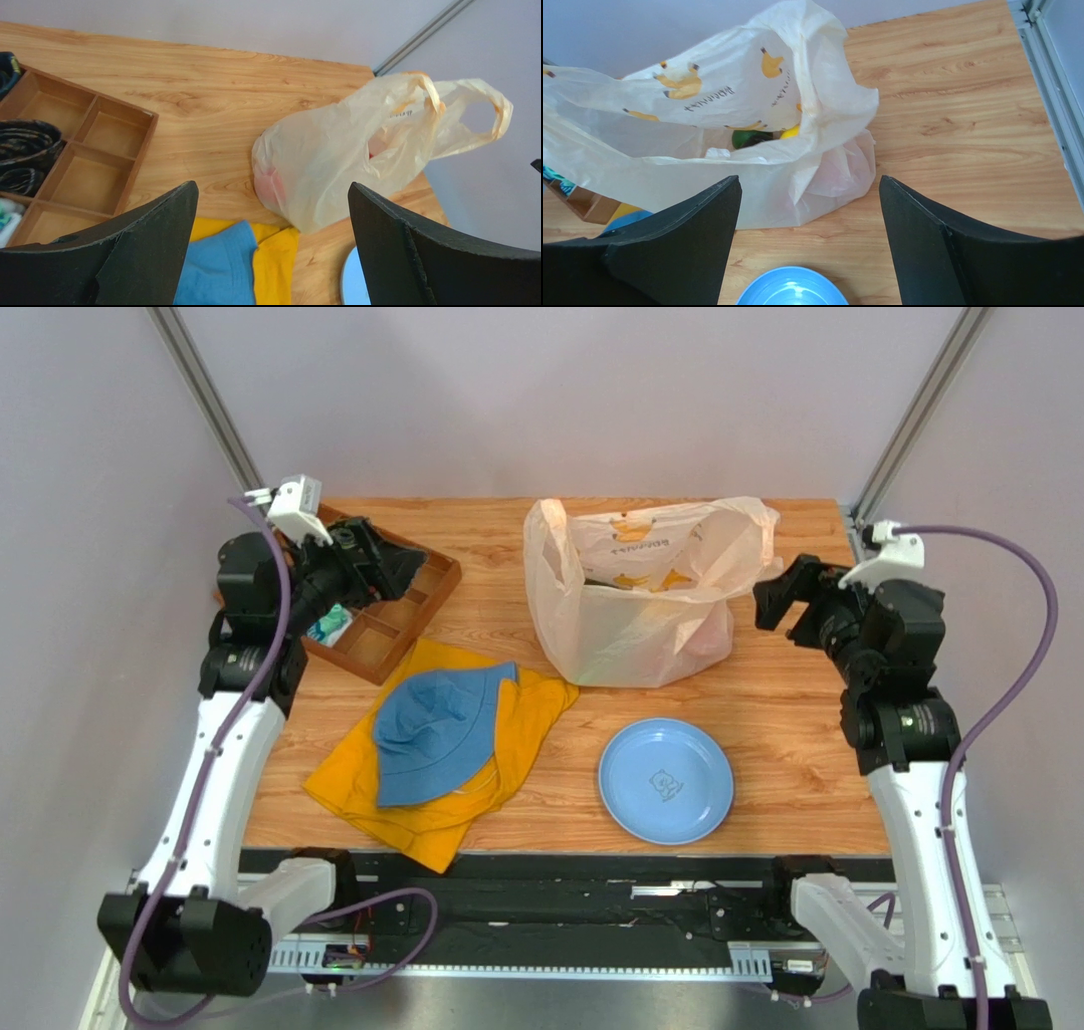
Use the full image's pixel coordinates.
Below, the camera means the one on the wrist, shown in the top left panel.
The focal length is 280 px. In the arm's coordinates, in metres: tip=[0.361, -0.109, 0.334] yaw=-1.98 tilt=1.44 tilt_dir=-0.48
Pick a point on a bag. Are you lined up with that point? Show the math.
Bag: at (356, 152)
Where the gripper would land if lowered vertically: (172, 271)
Error right in the picture ≈ 0.141 m
Error up in the picture ≈ 0.105 m
Picture right, in the arm's axes = (cos(yaw), sin(yaw)) = (cos(-1.98), sin(-1.98)) = (-0.398, -0.917)
Picture up, in the arm's axes = (-sin(yaw), cos(yaw)) = (0.917, -0.398)
Move = error right × picture right + error up × picture up = 0.141 × (-0.398, -0.917) + 0.105 × (0.917, -0.398) = (0.040, -0.171) m
Target = tip + move = (0.361, -0.109) + (0.040, -0.171) = (0.401, -0.280) m
Length of the move = √(0.040² + (-0.171)²) = 0.176 m
Lined up (within 0.02 m)? 0.176 ≥ 0.02, so no
